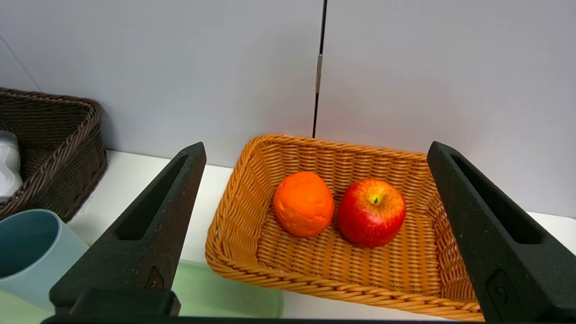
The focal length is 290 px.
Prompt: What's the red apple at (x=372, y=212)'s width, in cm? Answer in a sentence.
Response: Edge to edge, the red apple at (x=372, y=212) spans 7.1 cm.

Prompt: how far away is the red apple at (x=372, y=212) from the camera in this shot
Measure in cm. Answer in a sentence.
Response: The estimated depth of the red apple at (x=372, y=212) from the camera is 32.0 cm.

